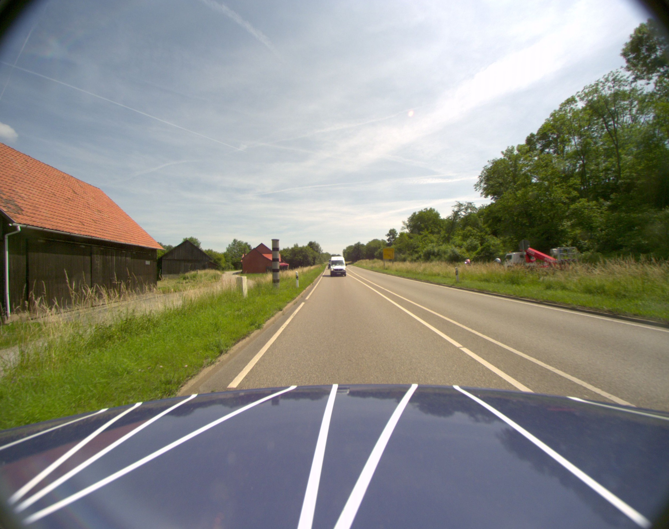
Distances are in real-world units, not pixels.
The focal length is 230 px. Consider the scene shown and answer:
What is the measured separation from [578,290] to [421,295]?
5616 millimetres

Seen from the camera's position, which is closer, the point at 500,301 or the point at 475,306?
the point at 475,306

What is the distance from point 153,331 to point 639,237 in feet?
125

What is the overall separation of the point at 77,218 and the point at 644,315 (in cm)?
2644

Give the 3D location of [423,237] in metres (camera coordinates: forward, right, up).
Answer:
(67.66, 25.33, 8.55)

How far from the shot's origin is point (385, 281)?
19969 mm

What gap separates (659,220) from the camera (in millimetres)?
21724

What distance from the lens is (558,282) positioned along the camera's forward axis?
31.4 ft

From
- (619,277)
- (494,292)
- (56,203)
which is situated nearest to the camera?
(619,277)

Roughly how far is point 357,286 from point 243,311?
1022 centimetres

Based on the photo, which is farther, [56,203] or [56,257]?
[56,203]

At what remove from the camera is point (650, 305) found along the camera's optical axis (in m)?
6.49

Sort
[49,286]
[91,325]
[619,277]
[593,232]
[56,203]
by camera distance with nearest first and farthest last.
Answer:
1. [91,325]
2. [619,277]
3. [49,286]
4. [56,203]
5. [593,232]

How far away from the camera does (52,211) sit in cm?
1354

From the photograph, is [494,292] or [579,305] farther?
[494,292]

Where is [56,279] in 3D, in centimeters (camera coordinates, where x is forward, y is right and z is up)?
(1288, -1529, -67)

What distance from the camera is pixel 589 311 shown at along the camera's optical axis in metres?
6.56

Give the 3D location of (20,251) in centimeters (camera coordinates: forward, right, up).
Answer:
(1116, -1499, 73)

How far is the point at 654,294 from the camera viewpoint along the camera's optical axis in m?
6.76

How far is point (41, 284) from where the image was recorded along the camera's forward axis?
1207 cm

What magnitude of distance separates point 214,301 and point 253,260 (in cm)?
5518

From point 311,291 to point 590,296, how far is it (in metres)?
12.4

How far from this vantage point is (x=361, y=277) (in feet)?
87.7
